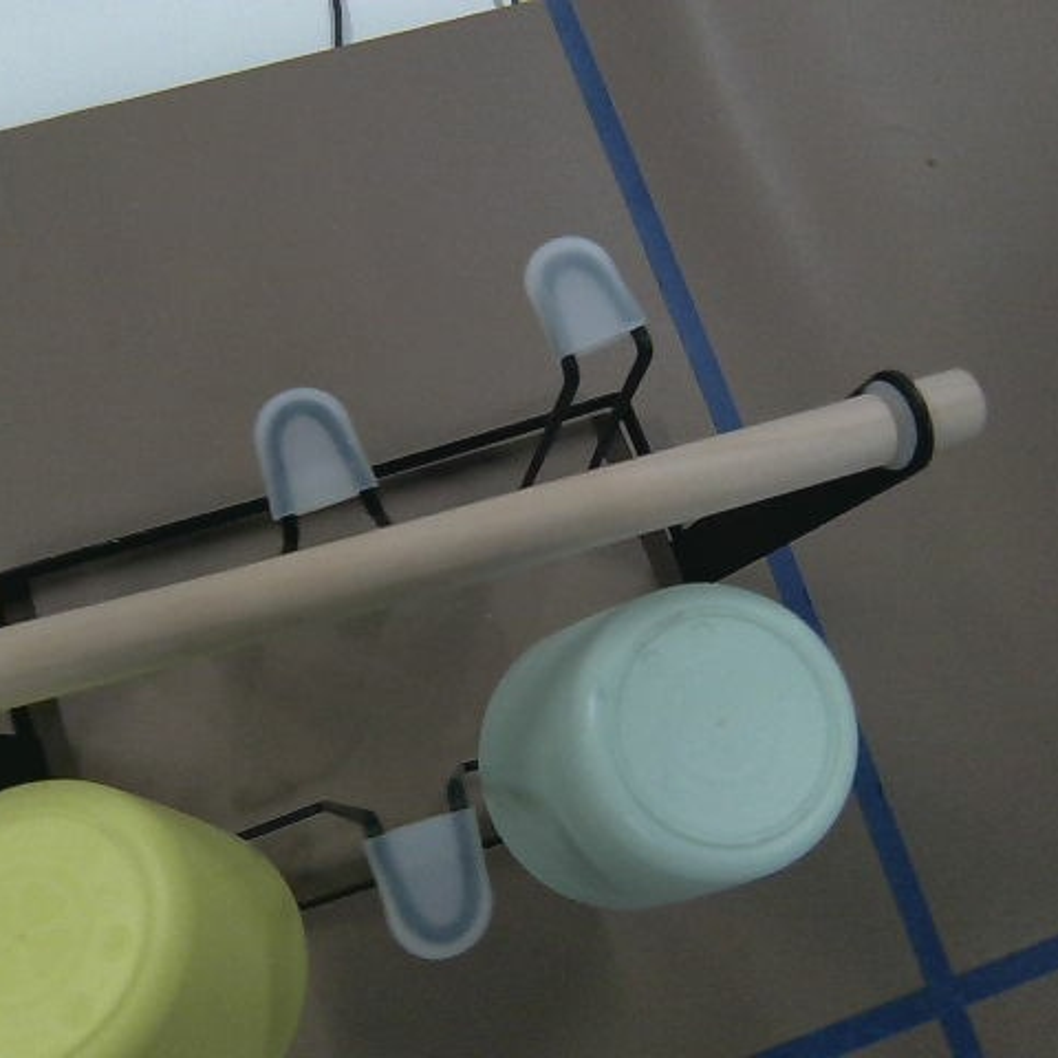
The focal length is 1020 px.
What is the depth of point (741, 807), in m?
0.193
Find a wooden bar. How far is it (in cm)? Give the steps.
Pixel: (386, 563)
Edges: (328, 544), (347, 614)
Span in the image = √((347 − 328)² + (614 − 544)²) = 73 px
Physical span ≈ 1.3 cm
Depth = focal length × physical span ÷ span in the image = 1020 × 1.3 ÷ 73 = 18.2 cm
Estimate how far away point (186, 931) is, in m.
0.182
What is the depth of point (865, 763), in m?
0.352
